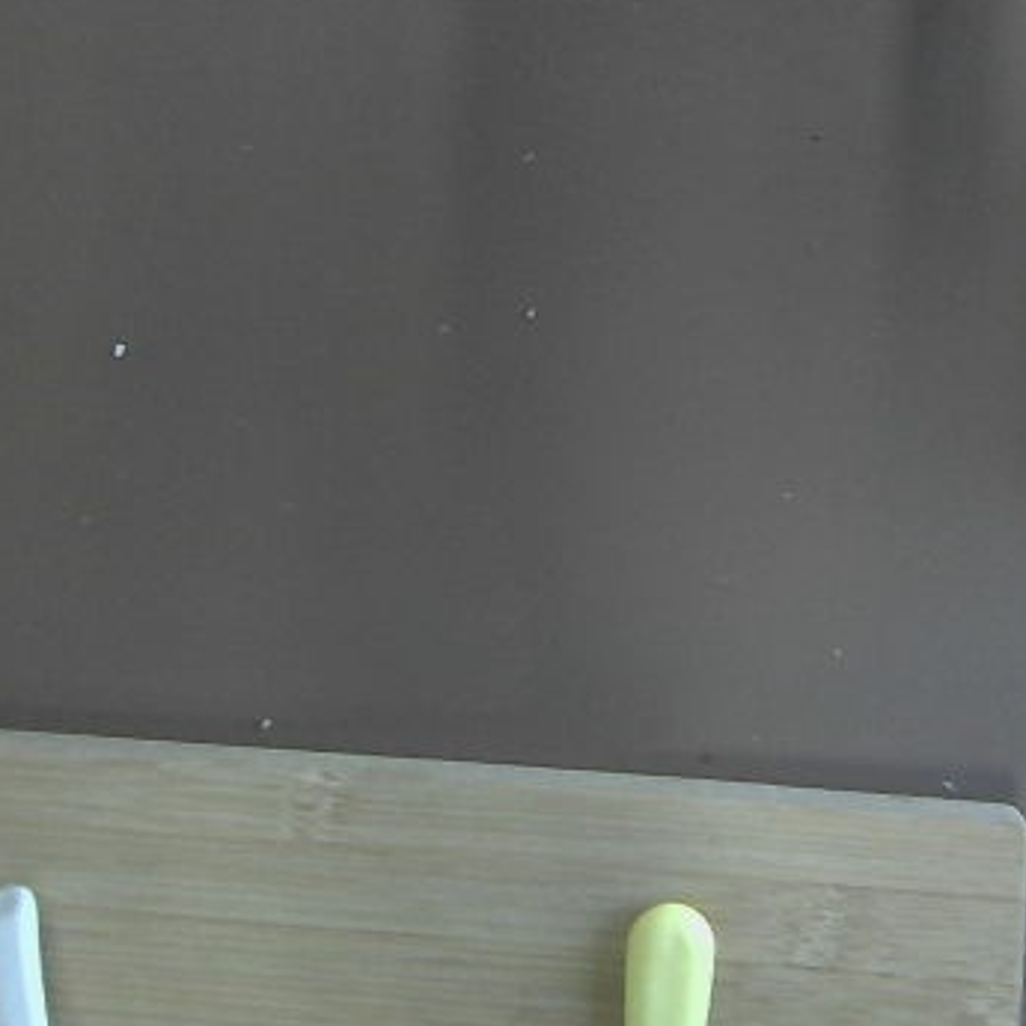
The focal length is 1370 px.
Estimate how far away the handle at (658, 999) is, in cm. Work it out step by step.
True size ~ 2.1 cm
Edges: (626, 999), (709, 999)
Size in pixels = 709 - 626 = 83 px
Distance from the camera = focal length * true size / size in pixels = 1370 * 2.1 / 83 = 34.7 cm
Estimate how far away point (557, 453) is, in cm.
37.5
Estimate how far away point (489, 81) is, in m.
0.375
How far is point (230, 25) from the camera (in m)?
0.377
